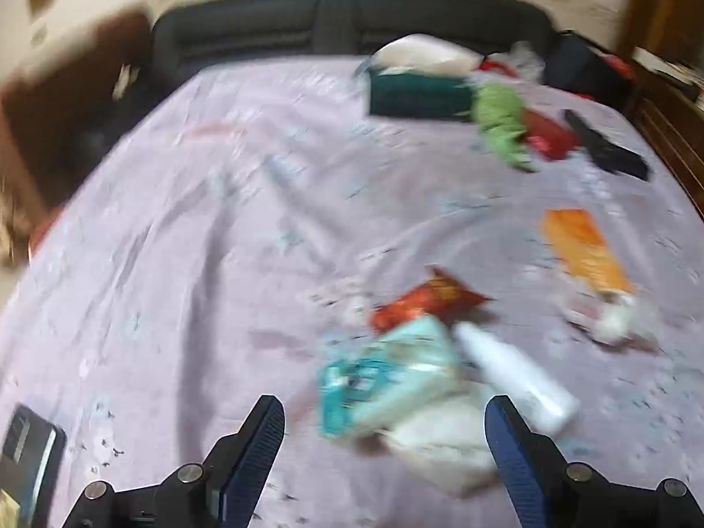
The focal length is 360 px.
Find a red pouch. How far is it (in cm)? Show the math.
Location: (443, 295)
Endpoints: (369, 320), (461, 283)
Span in pixels = √((461 − 369)² + (320 − 283)²) = 99 px
Actual span ≈ 6.5 cm
Depth = focal length × actual span ÷ span in pixels = 360 × 6.5 ÷ 99 = 23.6 cm
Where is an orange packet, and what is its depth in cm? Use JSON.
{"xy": [571, 230], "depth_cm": 28.2}
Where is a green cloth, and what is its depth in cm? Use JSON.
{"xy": [497, 113], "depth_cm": 37.0}
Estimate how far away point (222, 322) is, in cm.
23.3
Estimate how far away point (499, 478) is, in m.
0.189
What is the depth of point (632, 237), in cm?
31.7
